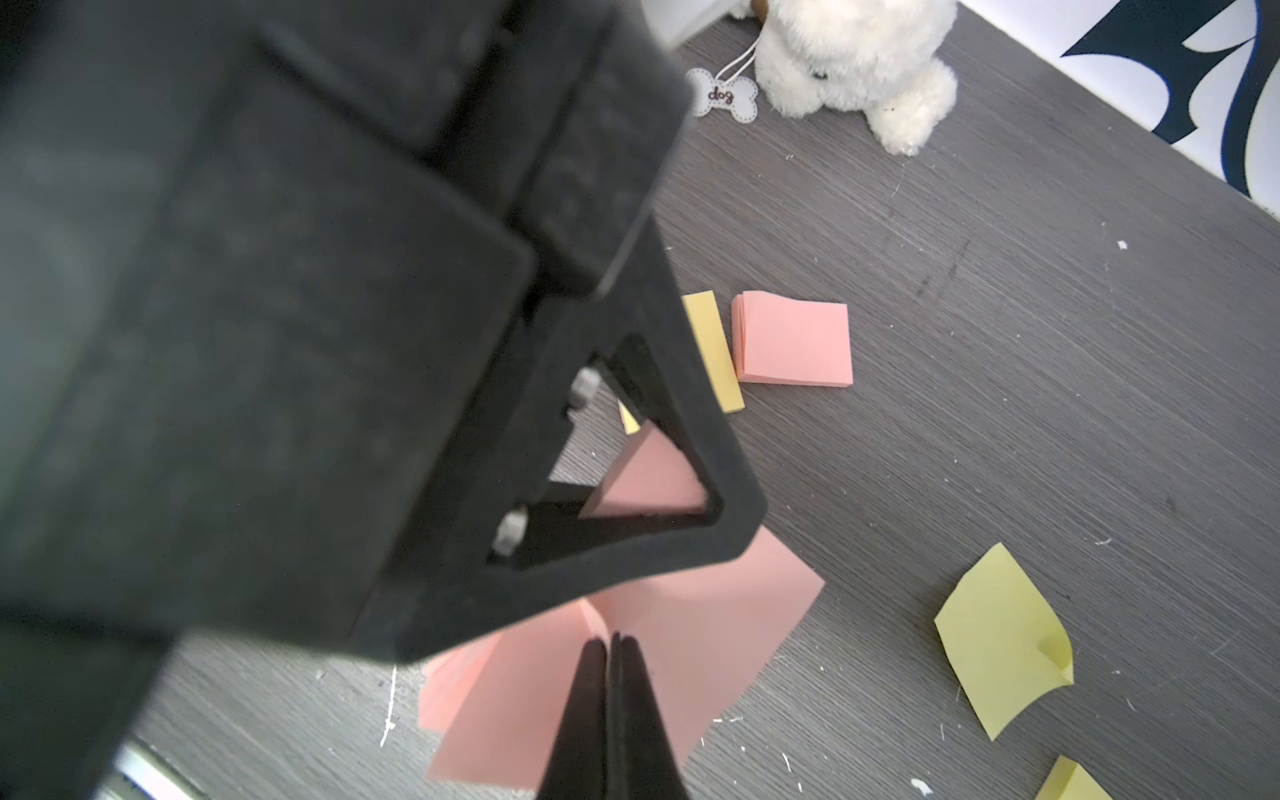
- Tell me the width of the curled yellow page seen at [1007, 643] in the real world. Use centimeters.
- Probably around 7.0 cm.
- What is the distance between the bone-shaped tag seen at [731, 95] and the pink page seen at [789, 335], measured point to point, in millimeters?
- Looks like 175 mm.
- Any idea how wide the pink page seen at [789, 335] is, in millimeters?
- Something like 51 mm.
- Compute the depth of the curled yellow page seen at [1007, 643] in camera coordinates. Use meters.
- Roughly 0.264 m.
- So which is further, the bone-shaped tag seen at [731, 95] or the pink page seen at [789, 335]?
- That would be the bone-shaped tag.
